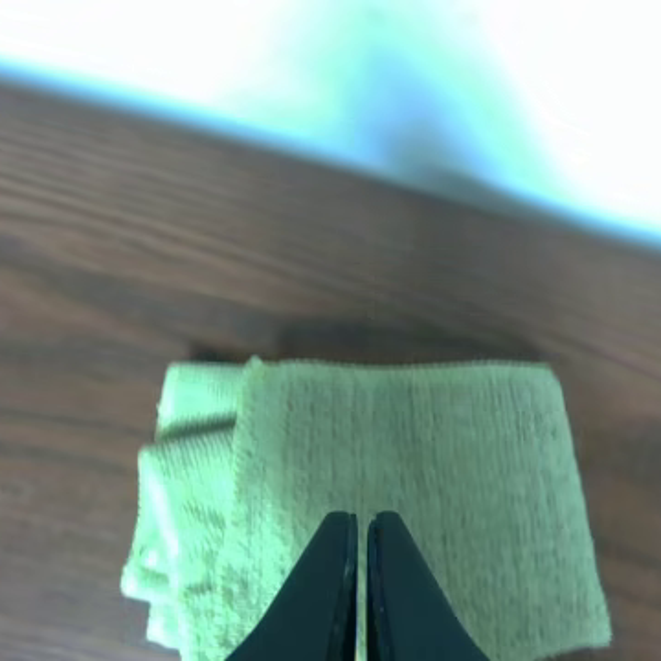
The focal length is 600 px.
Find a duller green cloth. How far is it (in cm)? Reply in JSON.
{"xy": [294, 439], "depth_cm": 19.7}
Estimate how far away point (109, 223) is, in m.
0.262
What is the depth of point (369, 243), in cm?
27.3
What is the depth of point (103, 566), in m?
0.219
